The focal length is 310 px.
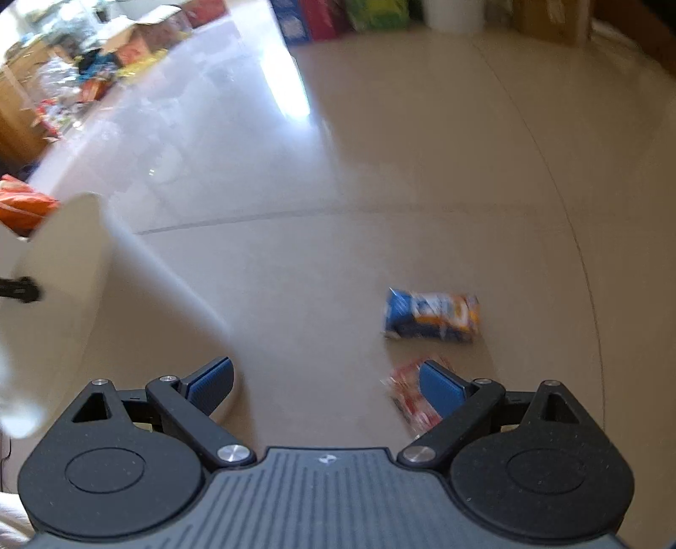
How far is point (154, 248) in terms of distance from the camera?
1.779 ft

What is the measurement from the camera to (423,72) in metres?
0.619

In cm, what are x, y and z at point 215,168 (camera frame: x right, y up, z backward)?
(-22.7, 25.3, -60.6)

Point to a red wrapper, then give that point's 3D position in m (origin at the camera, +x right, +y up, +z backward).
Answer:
[406, 394], at (0.094, -0.119, -0.330)

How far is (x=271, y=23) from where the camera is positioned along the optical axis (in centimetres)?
114.2

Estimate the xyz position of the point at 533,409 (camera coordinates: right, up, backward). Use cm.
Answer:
(5.8, -3.3, -6.7)

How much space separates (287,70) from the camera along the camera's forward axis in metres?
0.764

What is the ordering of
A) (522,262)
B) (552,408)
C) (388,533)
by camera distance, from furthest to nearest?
1. (522,262)
2. (552,408)
3. (388,533)

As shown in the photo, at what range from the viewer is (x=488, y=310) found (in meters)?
0.348

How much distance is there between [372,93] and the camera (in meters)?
0.610

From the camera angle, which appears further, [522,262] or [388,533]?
[522,262]

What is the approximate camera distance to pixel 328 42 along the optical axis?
825 mm

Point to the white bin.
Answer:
[72,270]

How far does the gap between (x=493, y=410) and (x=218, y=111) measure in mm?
904

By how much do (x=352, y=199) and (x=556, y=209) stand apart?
333mm

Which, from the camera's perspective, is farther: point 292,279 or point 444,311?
point 292,279

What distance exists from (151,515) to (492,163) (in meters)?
0.578

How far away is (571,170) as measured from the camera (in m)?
0.400

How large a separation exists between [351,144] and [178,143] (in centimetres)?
48.2
